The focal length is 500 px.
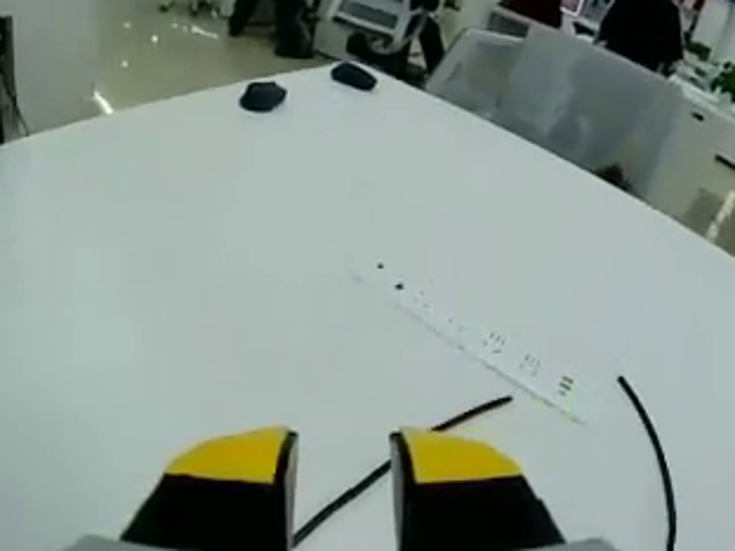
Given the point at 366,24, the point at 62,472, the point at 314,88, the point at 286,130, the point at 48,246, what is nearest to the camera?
the point at 62,472

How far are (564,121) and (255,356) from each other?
102.9cm

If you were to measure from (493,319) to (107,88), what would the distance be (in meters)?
2.687

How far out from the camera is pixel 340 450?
35.6 centimetres

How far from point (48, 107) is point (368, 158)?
1836mm

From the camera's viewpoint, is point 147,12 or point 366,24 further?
point 147,12

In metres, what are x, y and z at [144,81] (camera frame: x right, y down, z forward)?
(-1.311, -1.114, 2.552)

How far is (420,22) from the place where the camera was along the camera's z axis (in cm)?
264.6

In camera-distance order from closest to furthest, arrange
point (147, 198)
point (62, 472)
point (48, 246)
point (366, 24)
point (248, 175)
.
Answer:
1. point (62, 472)
2. point (48, 246)
3. point (147, 198)
4. point (248, 175)
5. point (366, 24)

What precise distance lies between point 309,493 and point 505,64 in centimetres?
114.0

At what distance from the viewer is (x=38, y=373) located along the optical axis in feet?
1.075

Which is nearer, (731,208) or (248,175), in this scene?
(248,175)

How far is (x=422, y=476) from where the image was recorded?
0.091 meters

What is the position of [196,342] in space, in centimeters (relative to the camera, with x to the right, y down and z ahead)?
(-14.2, 5.9, 39.9)

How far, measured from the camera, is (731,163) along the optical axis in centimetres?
368.4

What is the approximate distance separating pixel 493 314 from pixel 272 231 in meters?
0.254

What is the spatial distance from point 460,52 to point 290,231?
2.731 ft

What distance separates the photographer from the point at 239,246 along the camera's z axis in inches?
19.90

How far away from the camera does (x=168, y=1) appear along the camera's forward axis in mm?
4017

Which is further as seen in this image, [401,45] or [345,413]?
[401,45]

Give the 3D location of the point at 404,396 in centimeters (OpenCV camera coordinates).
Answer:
(3.1, 10.2, 40.9)

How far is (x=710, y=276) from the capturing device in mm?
696

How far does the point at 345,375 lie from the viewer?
41.4 centimetres
